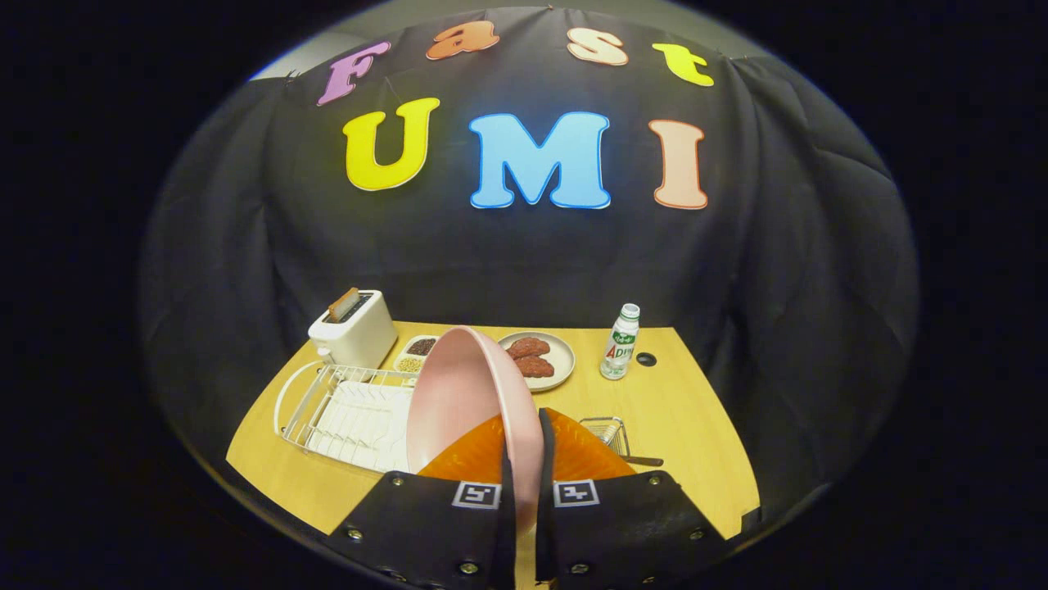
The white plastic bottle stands 206 mm high.
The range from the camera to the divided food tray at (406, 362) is 605 mm.
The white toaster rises 196 mm from the tabletop.
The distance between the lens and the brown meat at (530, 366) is 606 mm.
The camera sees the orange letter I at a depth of 574 mm.
